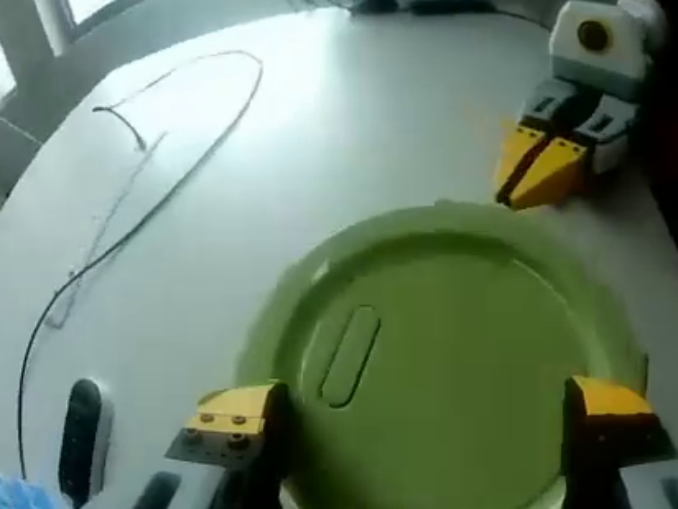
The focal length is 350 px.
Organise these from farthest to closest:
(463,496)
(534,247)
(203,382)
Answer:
1. (203,382)
2. (534,247)
3. (463,496)

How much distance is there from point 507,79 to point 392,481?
1.410 ft

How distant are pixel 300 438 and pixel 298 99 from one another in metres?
0.38

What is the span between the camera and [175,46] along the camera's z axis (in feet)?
2.52

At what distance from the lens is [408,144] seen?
1.014 feet

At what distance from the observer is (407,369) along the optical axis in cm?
12.9

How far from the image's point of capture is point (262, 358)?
0.456ft

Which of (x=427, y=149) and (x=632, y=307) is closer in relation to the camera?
(x=632, y=307)

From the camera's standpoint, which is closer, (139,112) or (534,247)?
(534,247)

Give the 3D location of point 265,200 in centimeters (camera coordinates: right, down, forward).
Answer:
(-6.7, -4.7, 30.5)

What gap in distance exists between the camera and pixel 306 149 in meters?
0.34

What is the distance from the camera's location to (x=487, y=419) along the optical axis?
0.11 metres

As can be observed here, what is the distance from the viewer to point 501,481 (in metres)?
0.10

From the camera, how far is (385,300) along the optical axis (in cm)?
14.8

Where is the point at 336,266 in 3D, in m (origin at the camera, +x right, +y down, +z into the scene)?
(-0.001, 0.005, 0.157)

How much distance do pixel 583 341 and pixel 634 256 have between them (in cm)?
15.3

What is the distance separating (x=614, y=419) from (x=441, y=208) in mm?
120
